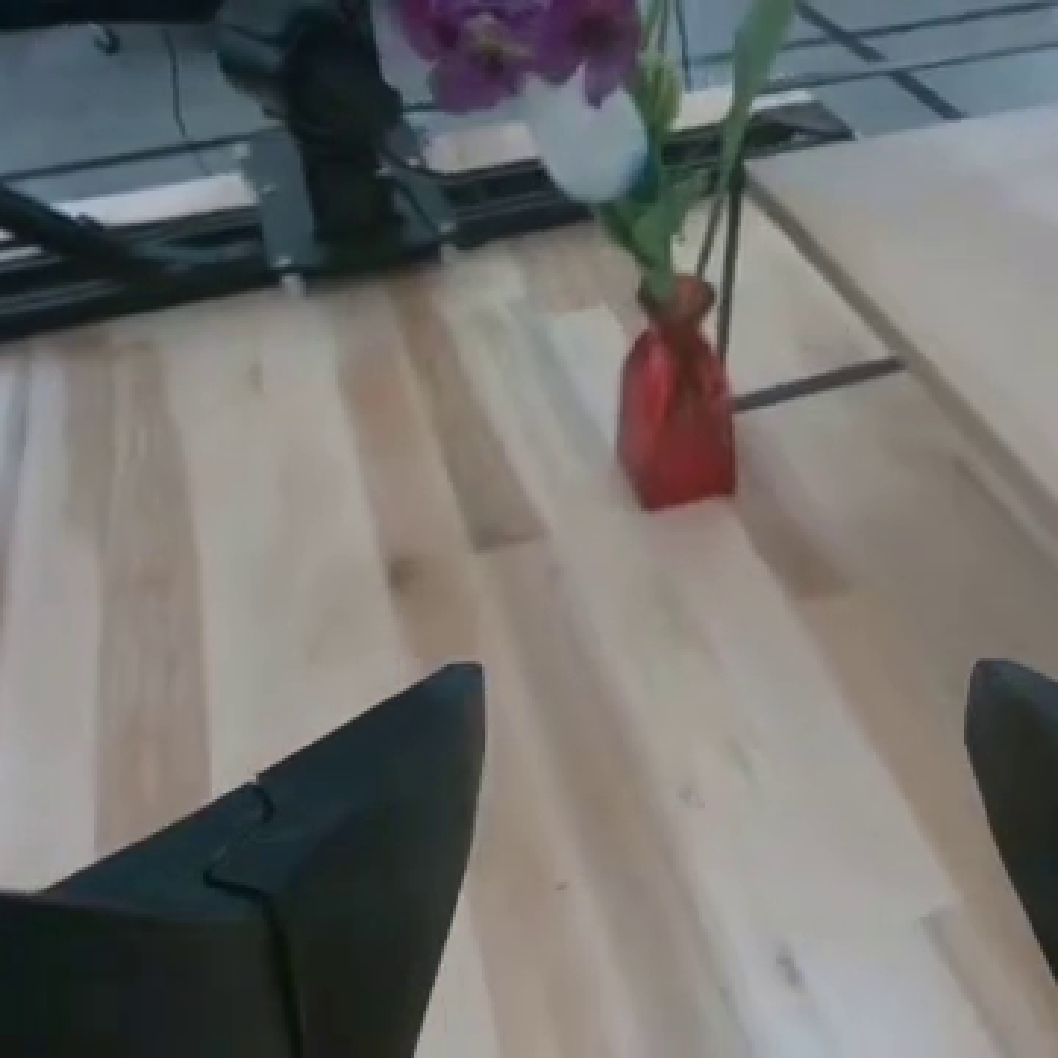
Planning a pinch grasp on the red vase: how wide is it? Roughly 52 millimeters.
